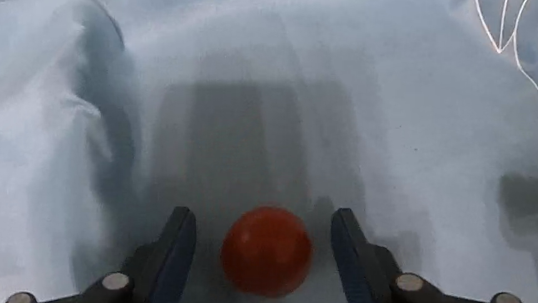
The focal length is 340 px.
Measured across, the dark red tomato at column 266, row 250 comes to 3.0 cm.
Of the blue floral cloth at column 210, row 4 and the dark red tomato at column 266, row 250, the one sitting further away is the blue floral cloth.
The vector from the blue floral cloth at column 210, row 4 to the dark red tomato at column 266, row 250 has a length of 13.0 cm.
